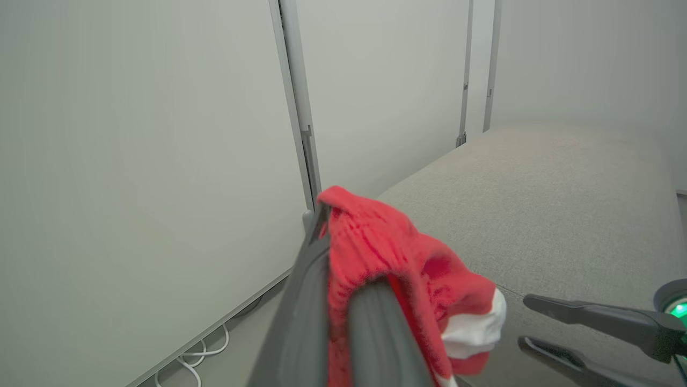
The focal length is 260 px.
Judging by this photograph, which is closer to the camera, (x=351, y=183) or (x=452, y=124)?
(x=351, y=183)

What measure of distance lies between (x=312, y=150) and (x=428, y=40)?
2.327ft

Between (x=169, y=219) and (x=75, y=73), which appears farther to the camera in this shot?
(x=169, y=219)

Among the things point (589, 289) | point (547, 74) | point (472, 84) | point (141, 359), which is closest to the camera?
point (589, 289)

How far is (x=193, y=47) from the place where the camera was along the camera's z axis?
20.47 inches

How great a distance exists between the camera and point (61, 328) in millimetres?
449

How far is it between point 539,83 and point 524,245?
1099 millimetres

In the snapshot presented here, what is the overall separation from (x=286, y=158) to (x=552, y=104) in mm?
1198

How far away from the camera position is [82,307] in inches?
18.45

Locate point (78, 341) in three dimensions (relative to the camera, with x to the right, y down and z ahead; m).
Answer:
(-0.517, 0.305, 0.473)

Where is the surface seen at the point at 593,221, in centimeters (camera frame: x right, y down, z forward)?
(43.4, 6.3, 43.6)

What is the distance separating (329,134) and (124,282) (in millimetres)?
629

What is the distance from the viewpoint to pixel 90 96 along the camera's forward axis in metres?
0.42

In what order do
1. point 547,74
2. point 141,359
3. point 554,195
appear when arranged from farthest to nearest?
1. point 547,74
2. point 141,359
3. point 554,195

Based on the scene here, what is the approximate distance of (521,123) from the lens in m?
1.09

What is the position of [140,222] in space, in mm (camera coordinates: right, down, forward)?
(-409, 75, 516)

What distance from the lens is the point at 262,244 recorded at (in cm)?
74.7

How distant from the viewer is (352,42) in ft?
2.64

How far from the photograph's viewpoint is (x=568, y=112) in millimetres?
1096

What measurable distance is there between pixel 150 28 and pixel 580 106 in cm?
147.6

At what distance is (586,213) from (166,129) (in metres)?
0.81

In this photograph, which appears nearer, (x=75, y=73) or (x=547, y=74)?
(x=75, y=73)

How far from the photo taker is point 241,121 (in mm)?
625
